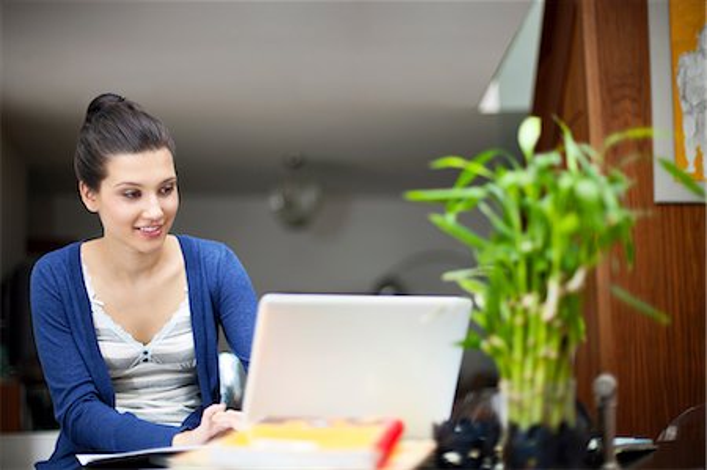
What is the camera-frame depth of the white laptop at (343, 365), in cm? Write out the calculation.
Edges: (251, 347), (461, 367)
Real span parallel to the image plane ≈ 30.0 cm
Span in the image = sqrt((461 - 251)^2 + (367 - 347)^2) = 211 px
Focal length ≈ 1690 px
Depth = focal length * real span / span in the image = 1690 * 30.0 / 211 = 240.3 cm
